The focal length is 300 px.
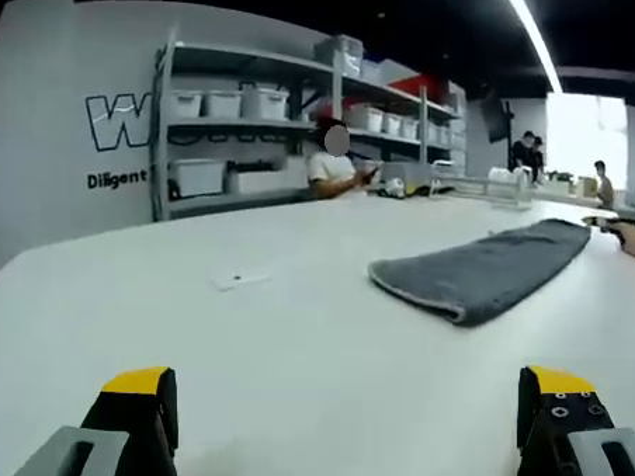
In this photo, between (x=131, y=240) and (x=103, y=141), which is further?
(x=103, y=141)

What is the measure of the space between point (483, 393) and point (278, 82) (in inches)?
124.05

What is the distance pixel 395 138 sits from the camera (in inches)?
122.63

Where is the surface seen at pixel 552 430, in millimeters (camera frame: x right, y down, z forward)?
(68, 58, 53)

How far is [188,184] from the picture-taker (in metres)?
2.05

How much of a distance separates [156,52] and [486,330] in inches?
112.77

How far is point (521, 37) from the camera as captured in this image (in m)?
2.75

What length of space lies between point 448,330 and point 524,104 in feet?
23.22

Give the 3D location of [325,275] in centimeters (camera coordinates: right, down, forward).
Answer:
(1.0, 4.8, 37.6)

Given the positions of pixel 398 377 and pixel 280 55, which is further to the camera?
pixel 280 55

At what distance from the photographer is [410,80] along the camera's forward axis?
418.1 centimetres

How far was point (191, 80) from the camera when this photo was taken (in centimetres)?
219.4

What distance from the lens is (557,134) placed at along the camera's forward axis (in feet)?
14.72

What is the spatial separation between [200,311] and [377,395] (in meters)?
0.20

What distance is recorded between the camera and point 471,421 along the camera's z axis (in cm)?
12.9

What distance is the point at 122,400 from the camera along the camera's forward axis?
0.254 ft

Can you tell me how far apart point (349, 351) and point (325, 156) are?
206.0 centimetres

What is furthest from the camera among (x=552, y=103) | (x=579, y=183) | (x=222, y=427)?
(x=552, y=103)

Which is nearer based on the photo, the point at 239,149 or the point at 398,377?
the point at 398,377

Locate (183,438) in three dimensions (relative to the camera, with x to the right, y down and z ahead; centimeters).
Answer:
(-7.8, 11.0, 12.6)

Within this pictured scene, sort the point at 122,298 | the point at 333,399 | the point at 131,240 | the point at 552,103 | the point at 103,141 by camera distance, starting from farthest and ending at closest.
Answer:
the point at 552,103 > the point at 103,141 > the point at 131,240 > the point at 122,298 > the point at 333,399

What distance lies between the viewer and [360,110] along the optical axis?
2.91m

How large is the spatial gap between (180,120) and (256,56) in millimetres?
798
